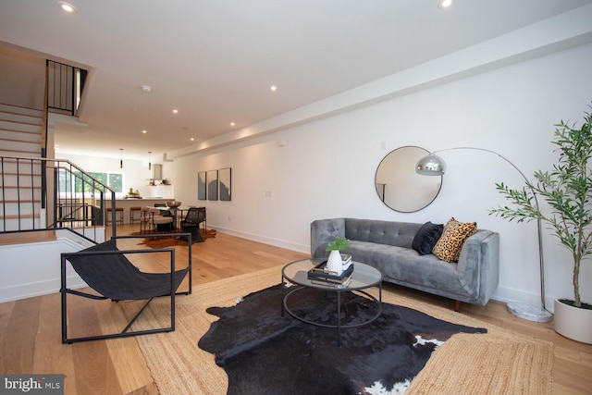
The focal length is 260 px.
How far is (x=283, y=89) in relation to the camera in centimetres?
404

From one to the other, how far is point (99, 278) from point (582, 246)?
162 inches

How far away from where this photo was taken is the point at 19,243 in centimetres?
275

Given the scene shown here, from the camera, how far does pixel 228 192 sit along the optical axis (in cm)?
722

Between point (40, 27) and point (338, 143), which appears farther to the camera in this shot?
point (338, 143)

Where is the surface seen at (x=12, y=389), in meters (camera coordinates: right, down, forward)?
(-1.65, 1.12, 1.49)

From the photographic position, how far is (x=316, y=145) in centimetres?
486

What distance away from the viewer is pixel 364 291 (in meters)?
2.95

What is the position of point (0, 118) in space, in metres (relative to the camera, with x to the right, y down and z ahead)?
(-5.27, -1.40, 4.58)

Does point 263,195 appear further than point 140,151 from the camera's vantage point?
No

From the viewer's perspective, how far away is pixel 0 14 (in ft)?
7.96

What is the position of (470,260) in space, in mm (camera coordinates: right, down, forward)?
(1618, 584, 2383)

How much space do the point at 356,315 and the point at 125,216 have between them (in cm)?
959

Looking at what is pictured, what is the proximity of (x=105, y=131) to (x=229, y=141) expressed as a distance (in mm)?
3389

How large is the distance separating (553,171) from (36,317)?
5130 millimetres

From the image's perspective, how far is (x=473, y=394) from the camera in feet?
4.83

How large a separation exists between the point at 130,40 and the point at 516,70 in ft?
13.8

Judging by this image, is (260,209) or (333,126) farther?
(260,209)

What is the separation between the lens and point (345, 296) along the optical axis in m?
2.85

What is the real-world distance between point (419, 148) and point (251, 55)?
2497 mm

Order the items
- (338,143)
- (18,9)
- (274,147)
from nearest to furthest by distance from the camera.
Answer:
1. (18,9)
2. (338,143)
3. (274,147)

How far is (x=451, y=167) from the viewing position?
3238mm

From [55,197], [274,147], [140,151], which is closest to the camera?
[55,197]
